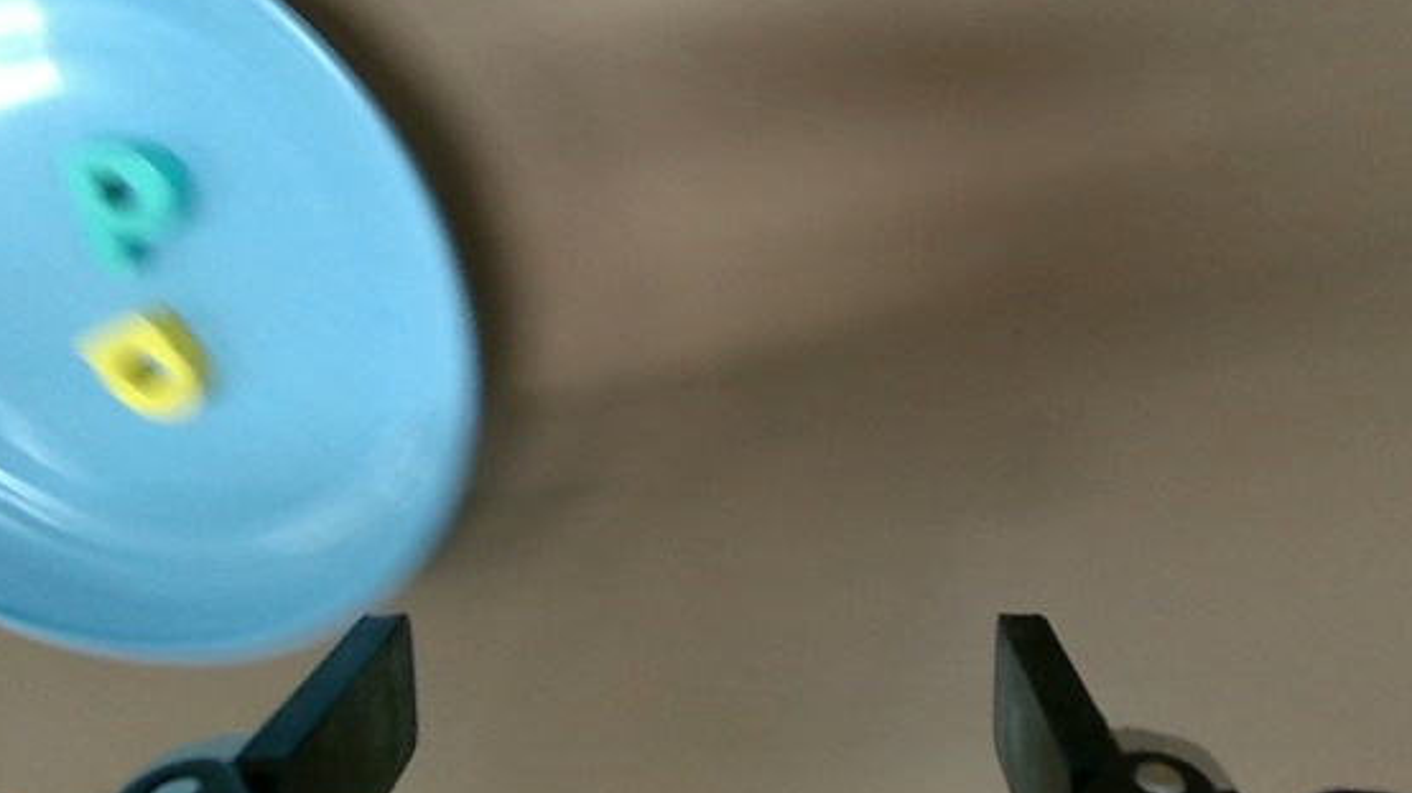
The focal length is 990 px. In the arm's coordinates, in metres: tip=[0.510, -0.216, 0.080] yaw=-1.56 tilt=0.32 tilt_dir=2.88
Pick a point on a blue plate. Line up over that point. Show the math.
Blue plate: pixel (228, 531)
Spot straight below the gripper: (758, 380)
Offset right in the picture ≈ -0.141 m
Offset up in the picture ≈ -0.044 m
Picture right, in the arm's axes = (cos(yaw), sin(yaw)) = (cos(-1.56), sin(-1.56)) = (0.011, -1.000)
Picture up, in the arm's axes = (-sin(yaw), cos(yaw)) = (1.000, 0.011)
Move = offset right × picture right + offset up × picture up = -0.141 × (0.011, -1.000) + (-0.044) × (1.000, 0.011) = (-0.046, 0.141) m
Target = tip + move = (0.510, -0.216) + (-0.046, 0.141) = (0.464, -0.075) m
Distance to move = √((-0.046)² + 0.141²) = 0.148 m
Lined up before the move (within 0.02 m)? 0.148 ≥ 0.02, so no
